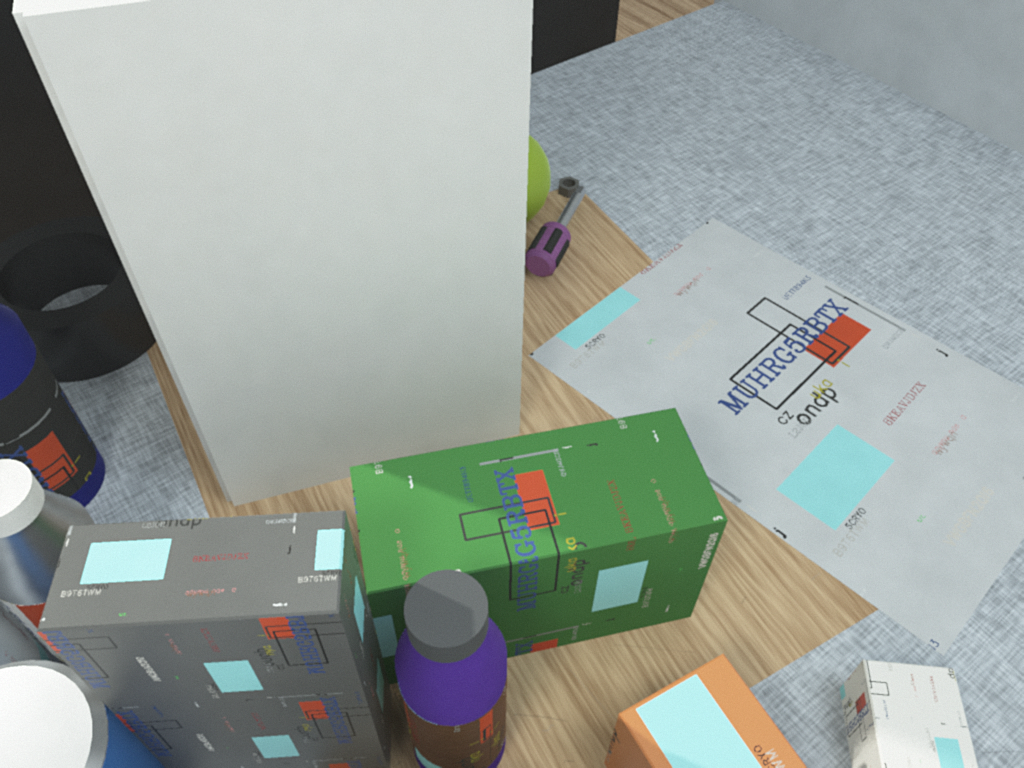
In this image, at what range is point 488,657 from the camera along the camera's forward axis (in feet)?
1.043

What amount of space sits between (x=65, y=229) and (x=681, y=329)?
0.427 metres

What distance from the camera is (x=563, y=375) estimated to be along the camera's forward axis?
56.1cm

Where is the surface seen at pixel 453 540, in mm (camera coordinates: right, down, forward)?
(-25, 68, 368)

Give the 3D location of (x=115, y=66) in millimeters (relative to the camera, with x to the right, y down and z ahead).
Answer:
(-137, -110, 294)

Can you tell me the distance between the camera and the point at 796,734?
1.352ft

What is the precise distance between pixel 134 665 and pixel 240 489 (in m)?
0.201

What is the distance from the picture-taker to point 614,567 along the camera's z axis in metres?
0.386

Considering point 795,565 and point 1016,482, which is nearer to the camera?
point 795,565

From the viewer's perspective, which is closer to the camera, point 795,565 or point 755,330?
point 795,565

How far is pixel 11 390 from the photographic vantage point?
415 mm

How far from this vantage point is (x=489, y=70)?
1.114 ft

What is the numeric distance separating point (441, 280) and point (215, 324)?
4.21 inches

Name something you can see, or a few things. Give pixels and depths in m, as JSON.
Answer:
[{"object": "box", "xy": [545, 530], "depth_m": 0.372}]

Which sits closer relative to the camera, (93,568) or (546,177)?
(93,568)

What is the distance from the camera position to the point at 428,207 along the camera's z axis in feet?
1.245

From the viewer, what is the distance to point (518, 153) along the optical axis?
1.225 feet

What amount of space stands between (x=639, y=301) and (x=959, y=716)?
1.072 ft
